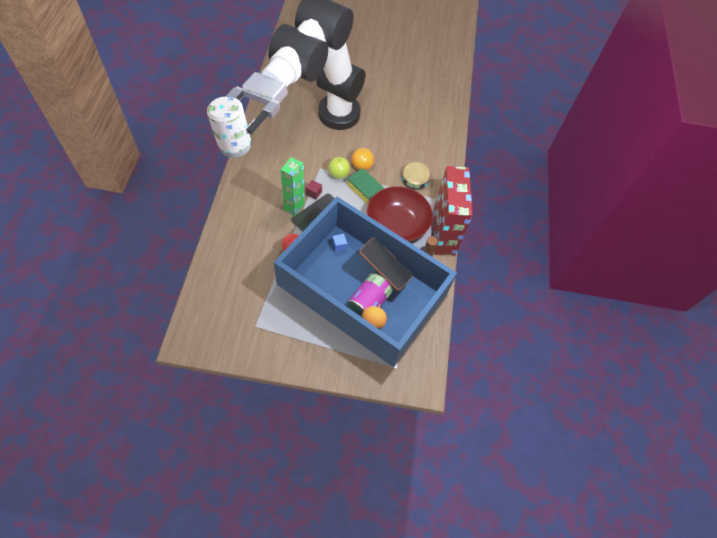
### distance from the spot at pixel (459, 265) to the can at (416, 176)?
roughly 0.89 m

### Looking at this photo, is the box at (292, 186) or the jar at (229, 126) farther from where the picture was taken?
the box

### At what distance from the camera does the spot at pixel (459, 265) appear?
roughly 2.47 m

